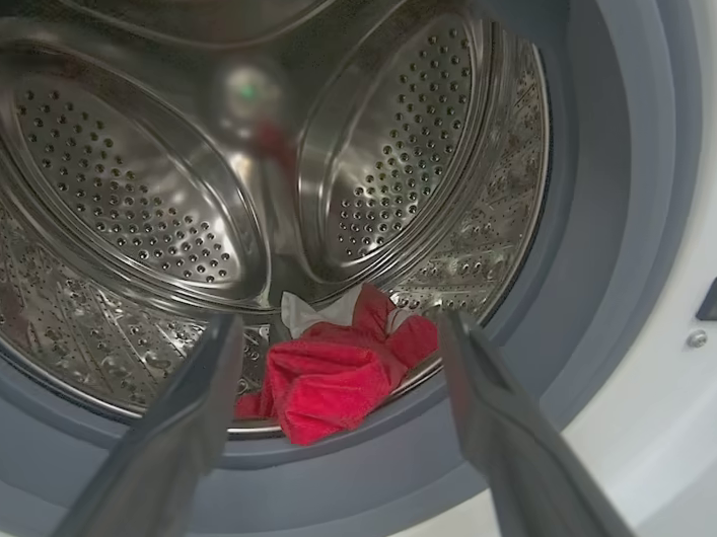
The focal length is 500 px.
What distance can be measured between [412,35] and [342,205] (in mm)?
184

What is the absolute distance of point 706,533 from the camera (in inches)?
11.41

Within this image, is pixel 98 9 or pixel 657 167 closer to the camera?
pixel 657 167

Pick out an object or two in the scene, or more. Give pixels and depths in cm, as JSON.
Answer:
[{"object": "drum", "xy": [127, 198], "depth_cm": 51.7}]

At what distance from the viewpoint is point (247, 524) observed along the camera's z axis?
251 mm

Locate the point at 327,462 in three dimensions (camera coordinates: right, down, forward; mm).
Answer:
(-18, 114, 284)

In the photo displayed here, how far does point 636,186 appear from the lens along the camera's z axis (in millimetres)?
182

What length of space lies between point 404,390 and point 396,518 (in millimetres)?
76

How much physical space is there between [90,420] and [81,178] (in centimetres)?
31.8

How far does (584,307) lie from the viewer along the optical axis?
21.4cm

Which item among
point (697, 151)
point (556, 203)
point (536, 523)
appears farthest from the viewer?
point (556, 203)

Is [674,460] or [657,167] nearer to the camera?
[657,167]

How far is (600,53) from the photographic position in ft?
0.54

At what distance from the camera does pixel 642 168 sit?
0.18 metres

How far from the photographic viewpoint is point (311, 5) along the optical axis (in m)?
0.45

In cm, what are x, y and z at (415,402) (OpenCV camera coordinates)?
(3.4, 8.2, 29.7)

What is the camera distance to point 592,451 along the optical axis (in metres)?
0.26

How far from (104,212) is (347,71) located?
0.29 m
